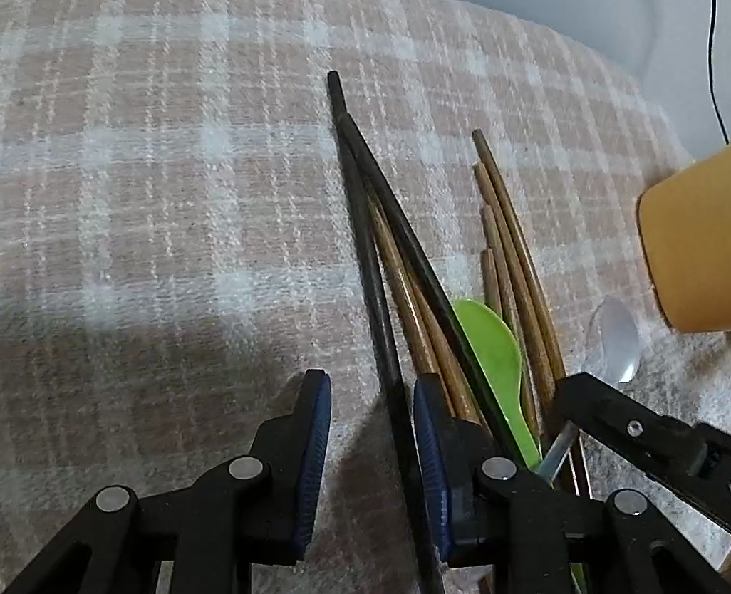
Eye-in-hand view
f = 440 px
How far do you reckon the pink-and-white checked cloth at (82, 167) is from the spot at (182, 294) in centimetres? (Use n/a if it's out of view.) -> about 5 cm
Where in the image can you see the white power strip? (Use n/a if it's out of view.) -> n/a
Point to the green spoon. (Use n/a if it's out of view.) -> (491, 344)
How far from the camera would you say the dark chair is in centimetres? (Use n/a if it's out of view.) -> n/a
